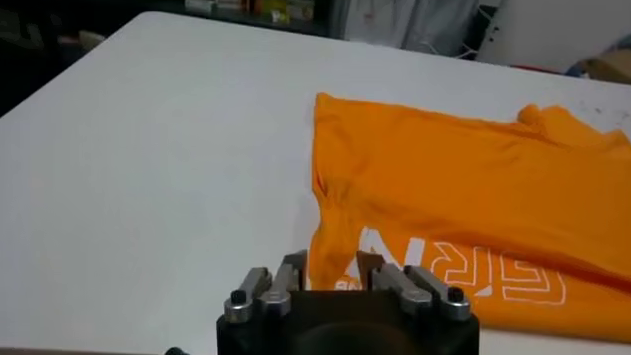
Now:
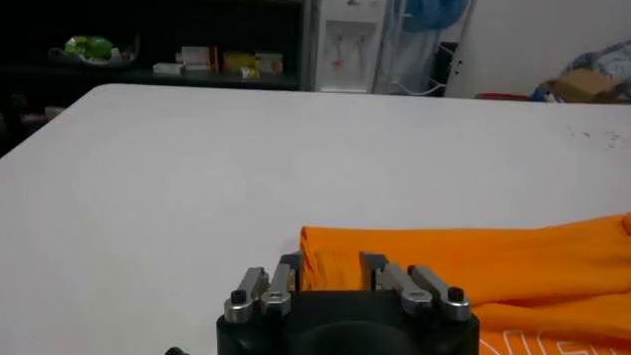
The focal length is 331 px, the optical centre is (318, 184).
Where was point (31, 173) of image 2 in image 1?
[95, 83]
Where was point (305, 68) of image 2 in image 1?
[336, 18]
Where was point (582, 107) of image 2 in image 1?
[603, 85]
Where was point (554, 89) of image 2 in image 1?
[591, 68]
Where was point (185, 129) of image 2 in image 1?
[223, 61]
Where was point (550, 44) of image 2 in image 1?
[598, 18]
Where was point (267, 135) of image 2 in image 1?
[296, 75]
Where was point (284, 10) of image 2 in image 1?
out of view
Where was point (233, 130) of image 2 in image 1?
[266, 67]
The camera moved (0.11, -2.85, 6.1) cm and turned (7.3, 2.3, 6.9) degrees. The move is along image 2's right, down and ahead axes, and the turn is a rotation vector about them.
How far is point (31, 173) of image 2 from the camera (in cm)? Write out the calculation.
Same point in image 1: (95, 83)
Lens distortion: small
With the camera's turn undone = (95, 83) rotated by (-7.3, -2.3, -6.9) degrees = (73, 153)
Shift in x = 73 - 31 = 42 px
Pixels from centre = 73 - 318 = -245 px
Depth = (focal length * move right - pixels from centre * move ahead) / shift = (331 * 0.11 - (-245) * 6.1) / 42 = (36.41 - (-1494.5)) / 42 = 1530.91 / 42 = 36.5 cm
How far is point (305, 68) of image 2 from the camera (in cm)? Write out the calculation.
Same point in image 1: (336, 18)
Lens distortion: small
With the camera's turn undone = (336, 18) rotated by (-7.3, -2.3, -6.9) degrees = (306, 68)
Shift in x = 306 - 305 = 1 px, too small to triangulate
Depth by eye ~ 173.5 cm
